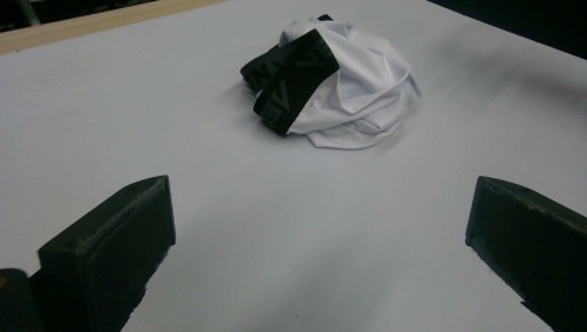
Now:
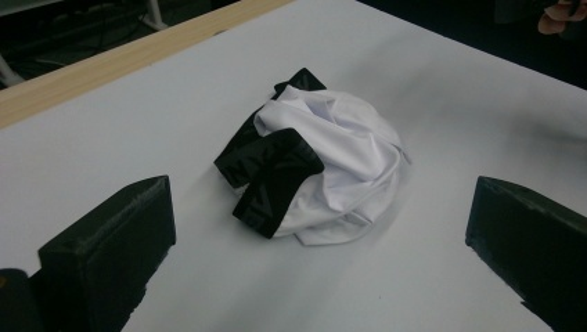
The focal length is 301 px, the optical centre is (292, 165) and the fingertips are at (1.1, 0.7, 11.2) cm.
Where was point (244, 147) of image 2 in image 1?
[268, 52]
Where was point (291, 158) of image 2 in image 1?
[310, 57]
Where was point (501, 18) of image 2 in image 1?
out of view
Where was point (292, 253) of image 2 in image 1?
[304, 152]
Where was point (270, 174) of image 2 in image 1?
[290, 71]
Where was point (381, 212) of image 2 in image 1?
[389, 122]
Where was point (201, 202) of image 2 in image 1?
[224, 108]
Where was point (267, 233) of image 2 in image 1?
[283, 128]
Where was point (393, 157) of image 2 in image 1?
[403, 72]
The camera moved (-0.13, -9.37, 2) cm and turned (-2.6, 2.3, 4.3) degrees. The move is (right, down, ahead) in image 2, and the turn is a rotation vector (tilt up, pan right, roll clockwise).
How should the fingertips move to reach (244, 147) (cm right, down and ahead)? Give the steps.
Same point in image 1: (268, 52)
Lens distortion: small
Without the rotation = (268, 52) rotated by (2.6, -2.3, -4.3) degrees = (246, 38)
Disparity in y = 38 − 147 = -109 px
Pixels from centre = 38 − 165 = -127 px
Depth = (focal length × move down − pixels from centre × move ahead) ÷ disparity = (301 × (-9.37) − (-127) × 2) ÷ (-109) = (-2820.37 − (-254)) ÷ (-109) = -2566.37 ÷ (-109) = 23.5 cm
Right of the camera = (x − centre x) × depth ÷ focal length = (244 − 292) × 23.5 ÷ 301 = -3.7 cm
Down from the camera = (y − centre y) × depth ÷ focal length = (147 − 165) × 23.5 ÷ 301 = -1.4 cm
From the fingertips = (right, down, depth) − fingertips = (-3.7, -1.4, 23.5) − (1.1, 0.7, 11.2) = (-4.8, -2.1, 12.3) cm
Between the fingers? no
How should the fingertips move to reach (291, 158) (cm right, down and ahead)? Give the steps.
Same point in image 1: (310, 57)
Lens distortion: small
Without the rotation = (310, 57) rotated by (2.6, -2.3, -4.3) degrees = (289, 41)
Disparity in y = 41 − 158 = -117 px
Pixels from centre = 41 − 165 = -124 px
Depth = (focal length × move down − pixels from centre × move ahead) ÷ disparity = (301 × (-9.37) − (-124) × 2) ÷ (-117) = (-2820.37 − (-248)) ÷ (-117) = -2572.37 ÷ (-117) = 22.0 cm
Right of the camera = (x − centre x) × depth ÷ focal length = (291 − 292) × 22.0 ÷ 301 = -0.1 cm
Down from the camera = (y − centre y) × depth ÷ focal length = (158 − 165) × 22.0 ÷ 301 = -0.5 cm
From the fingertips = (right, down, depth) − fingertips = (-0.1, -0.5, 22.0) − (1.1, 0.7, 11.2) = (-1.2, -1.2, 10.8) cm
Between the fingers? no
